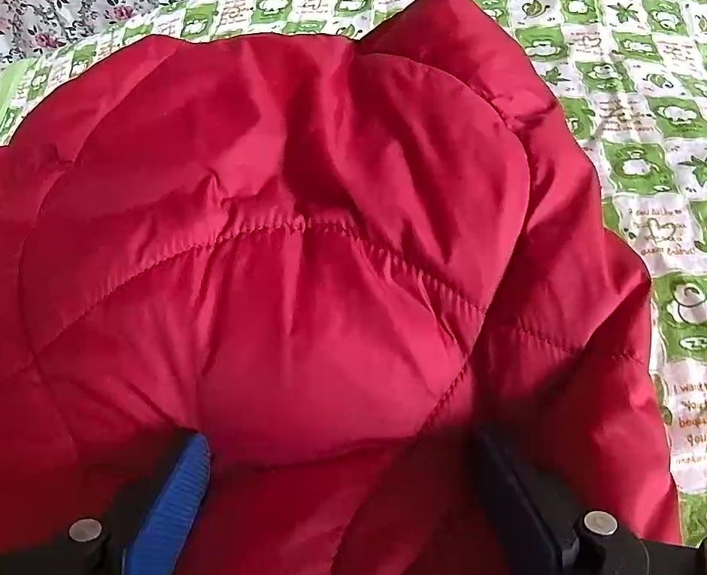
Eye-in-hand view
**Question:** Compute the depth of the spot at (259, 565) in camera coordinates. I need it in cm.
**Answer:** 8.9

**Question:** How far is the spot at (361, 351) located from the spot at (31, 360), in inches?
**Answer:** 3.9

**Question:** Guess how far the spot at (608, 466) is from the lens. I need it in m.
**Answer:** 0.086

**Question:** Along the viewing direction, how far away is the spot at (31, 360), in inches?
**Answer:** 4.5

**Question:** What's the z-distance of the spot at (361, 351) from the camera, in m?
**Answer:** 0.109

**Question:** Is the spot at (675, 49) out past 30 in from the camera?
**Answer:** no

